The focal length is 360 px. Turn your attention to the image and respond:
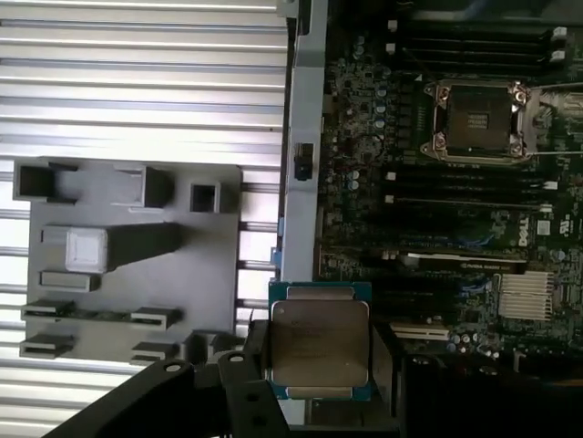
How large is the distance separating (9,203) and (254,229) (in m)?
0.264

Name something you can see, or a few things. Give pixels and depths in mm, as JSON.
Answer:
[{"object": "cpu", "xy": [319, 338], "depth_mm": 157}]

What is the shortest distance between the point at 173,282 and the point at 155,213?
72 mm

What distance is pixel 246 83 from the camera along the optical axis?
0.364 meters

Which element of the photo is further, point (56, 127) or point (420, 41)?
point (56, 127)

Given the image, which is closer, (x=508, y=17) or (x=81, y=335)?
(x=508, y=17)

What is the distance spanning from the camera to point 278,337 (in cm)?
15.8

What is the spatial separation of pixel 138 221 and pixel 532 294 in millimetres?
387

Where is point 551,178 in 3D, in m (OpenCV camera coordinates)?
(0.239, -0.041, 0.329)

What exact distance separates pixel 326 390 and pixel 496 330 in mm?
257

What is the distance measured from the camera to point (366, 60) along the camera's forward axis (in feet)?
1.105

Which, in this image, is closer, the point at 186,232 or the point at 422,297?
the point at 422,297

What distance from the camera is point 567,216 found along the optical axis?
1.098 ft

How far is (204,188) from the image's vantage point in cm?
33.2

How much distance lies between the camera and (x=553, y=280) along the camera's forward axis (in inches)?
13.13

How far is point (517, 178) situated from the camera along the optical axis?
0.333m

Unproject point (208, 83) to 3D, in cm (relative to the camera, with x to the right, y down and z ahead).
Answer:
(-8.6, -14.2, 36.5)

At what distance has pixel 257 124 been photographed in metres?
0.364
